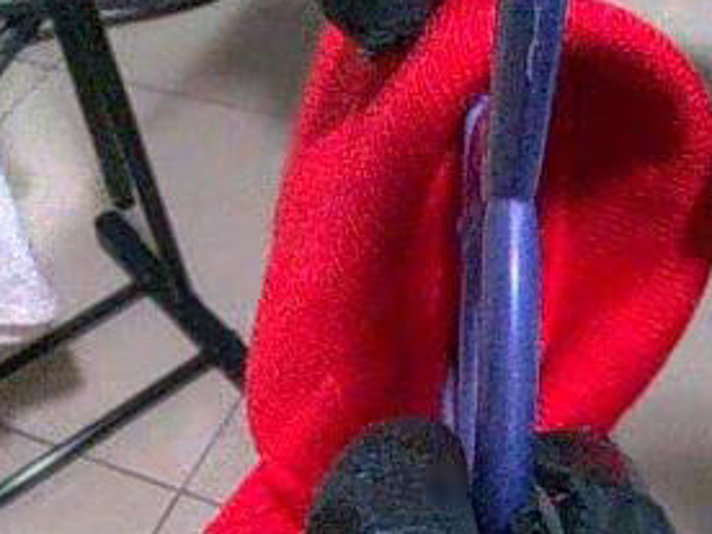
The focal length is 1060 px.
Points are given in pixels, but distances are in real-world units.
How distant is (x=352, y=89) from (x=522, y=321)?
0.06 m

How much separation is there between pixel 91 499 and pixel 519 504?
0.99 m

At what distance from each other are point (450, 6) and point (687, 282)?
0.04 meters

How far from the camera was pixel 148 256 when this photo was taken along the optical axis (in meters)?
1.18

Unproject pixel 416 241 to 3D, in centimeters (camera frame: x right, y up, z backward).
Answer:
(0.7, 0.3, -13.0)

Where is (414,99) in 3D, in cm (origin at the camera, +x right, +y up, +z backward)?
(0.7, 1.9, -12.5)

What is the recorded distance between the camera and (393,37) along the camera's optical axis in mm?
124

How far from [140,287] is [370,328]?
3.477ft

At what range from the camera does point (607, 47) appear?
0.12 metres

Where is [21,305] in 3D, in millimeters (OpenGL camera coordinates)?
(-270, -33, -864)

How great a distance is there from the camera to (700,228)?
120 millimetres

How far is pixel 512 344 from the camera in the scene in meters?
0.08

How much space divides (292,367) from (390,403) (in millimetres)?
14

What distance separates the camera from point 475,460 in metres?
0.08

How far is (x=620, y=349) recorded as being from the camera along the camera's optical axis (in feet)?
0.43

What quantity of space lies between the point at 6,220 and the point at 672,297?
0.78 metres

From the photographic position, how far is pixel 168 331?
3.766 ft

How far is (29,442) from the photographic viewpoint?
3.489ft
